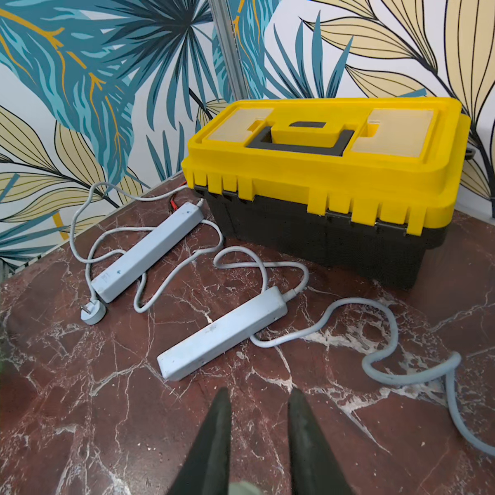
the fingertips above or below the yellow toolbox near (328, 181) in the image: below
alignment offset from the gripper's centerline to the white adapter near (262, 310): right by 0.4 centimetres and down by 13.9 centimetres
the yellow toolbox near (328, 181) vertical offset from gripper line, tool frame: up by 0.8 centimetres
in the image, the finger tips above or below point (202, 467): above
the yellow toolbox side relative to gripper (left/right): right
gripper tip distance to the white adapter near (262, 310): 25.7 centimetres
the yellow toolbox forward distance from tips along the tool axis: 24.1 centimetres
